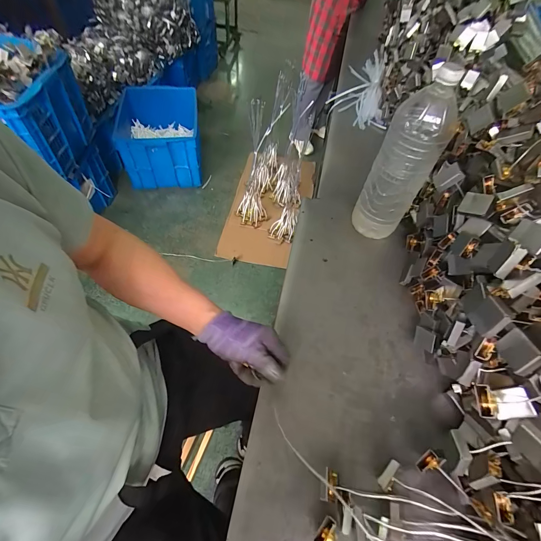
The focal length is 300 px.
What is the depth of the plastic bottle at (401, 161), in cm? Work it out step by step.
Edge pixels: (460, 65), (359, 233)
Physical size: about 35.1 cm
Apparent size = sqrt((460 - 359)^2 + (233 - 65)^2) = 196 px
Distance = focal length * physical size / apparent size = 300 * 35.1 / 196 = 53.7 cm
